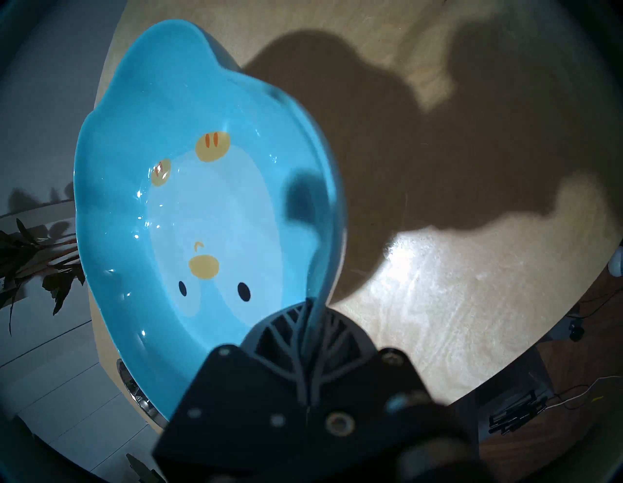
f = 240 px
Looking at point 341,58 and point 109,434, the one further back is point 109,434.
The Euclidean distance from point 389,322 to point 421,142 measures 14.0 cm.
Point 462,379 has a depth from the camera of 17.6 cm.
The distance from point 341,58 to point 417,240 is 13.9 cm.
Seen from the camera, of point 389,322 and point 421,142 the further one is point 389,322.
Seen from the camera, point 328,112 lies at a depth of 16.6 cm.
